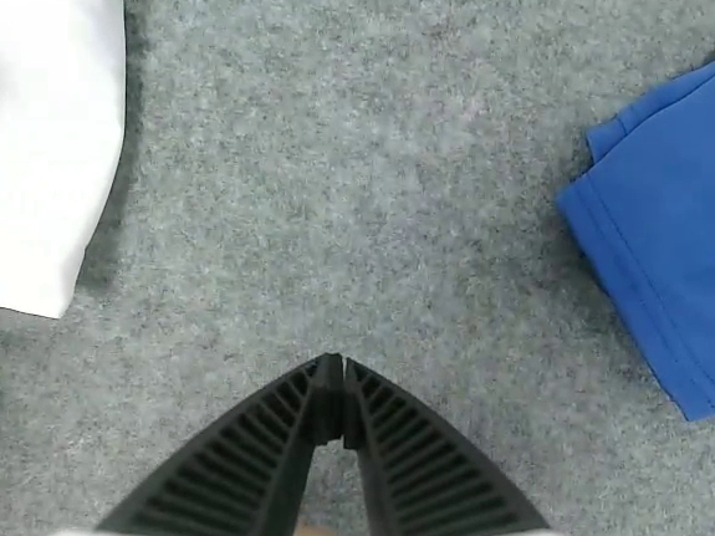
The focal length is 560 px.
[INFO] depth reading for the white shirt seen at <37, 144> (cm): 26
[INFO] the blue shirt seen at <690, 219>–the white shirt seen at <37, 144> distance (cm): 29
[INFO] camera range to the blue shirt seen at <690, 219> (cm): 24
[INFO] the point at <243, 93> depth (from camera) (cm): 27
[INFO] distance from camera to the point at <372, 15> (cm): 27
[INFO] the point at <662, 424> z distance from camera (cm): 26
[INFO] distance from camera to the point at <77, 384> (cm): 25
